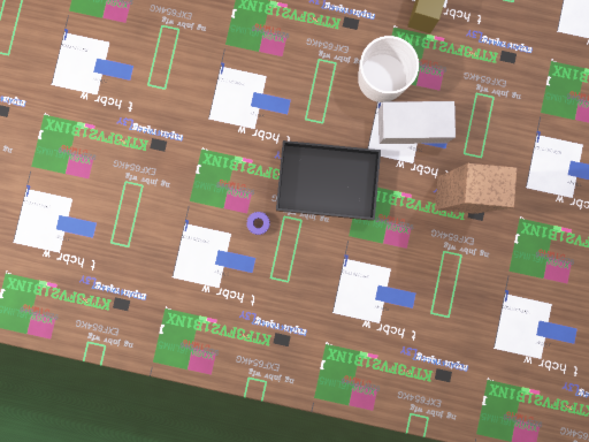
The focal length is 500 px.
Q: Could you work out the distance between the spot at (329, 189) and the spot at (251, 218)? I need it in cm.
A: 13.2 centimetres
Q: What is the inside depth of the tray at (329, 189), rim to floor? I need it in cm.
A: 2.4 centimetres
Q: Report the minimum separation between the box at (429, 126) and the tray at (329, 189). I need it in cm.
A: 1.4 centimetres
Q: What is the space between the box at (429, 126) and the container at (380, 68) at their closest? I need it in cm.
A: 0.8 centimetres
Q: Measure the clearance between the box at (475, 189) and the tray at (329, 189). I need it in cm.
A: 9.7 centimetres
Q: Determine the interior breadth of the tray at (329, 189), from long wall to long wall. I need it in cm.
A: 10.2 centimetres
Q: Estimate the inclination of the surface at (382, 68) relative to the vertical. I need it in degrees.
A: 90 degrees
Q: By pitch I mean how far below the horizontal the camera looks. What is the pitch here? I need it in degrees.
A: 88 degrees
